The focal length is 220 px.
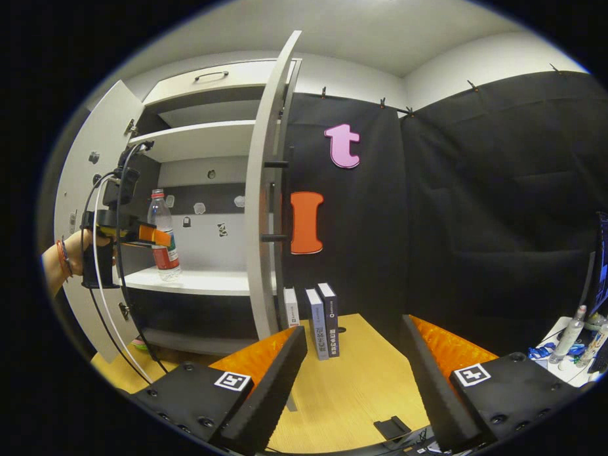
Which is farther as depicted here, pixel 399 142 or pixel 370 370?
pixel 399 142

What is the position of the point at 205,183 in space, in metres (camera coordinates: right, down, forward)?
(-0.397, -0.197, 0.751)

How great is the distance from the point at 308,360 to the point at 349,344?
192 mm

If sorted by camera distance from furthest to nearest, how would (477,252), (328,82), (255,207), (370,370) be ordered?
(328,82)
(477,252)
(370,370)
(255,207)

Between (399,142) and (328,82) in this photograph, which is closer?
(399,142)

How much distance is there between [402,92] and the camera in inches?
58.24

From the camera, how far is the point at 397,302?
103.7 centimetres

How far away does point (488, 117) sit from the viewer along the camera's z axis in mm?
568

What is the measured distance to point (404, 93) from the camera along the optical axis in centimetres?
148.3

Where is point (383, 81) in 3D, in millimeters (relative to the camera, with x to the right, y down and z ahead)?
(649, -1622, 1442)

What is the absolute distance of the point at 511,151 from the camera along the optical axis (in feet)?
1.63

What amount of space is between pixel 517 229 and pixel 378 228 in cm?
69.8

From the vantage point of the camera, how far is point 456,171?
2.583ft

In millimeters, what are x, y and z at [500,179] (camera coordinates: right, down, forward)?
(814, -256, 573)

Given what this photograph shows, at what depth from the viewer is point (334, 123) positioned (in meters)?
1.03

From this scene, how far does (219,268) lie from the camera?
0.74 meters

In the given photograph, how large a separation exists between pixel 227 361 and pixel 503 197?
1.01m

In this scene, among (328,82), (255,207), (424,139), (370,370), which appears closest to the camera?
(255,207)

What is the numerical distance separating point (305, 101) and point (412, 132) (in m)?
0.68

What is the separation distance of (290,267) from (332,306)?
40.4 centimetres

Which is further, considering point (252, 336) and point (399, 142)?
point (399, 142)

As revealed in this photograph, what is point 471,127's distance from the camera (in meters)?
0.67

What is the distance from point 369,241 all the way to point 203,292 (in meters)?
0.83
